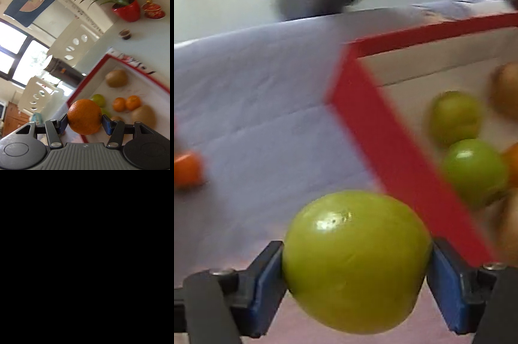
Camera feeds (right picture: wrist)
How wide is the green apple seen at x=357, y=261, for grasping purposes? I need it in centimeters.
4.4 cm
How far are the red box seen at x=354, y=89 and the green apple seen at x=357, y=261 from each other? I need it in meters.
0.208 m
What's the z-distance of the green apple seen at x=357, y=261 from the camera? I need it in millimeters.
122 mm
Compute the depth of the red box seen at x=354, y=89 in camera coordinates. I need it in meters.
0.317 m
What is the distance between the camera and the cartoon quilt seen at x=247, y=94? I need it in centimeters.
33.6 cm
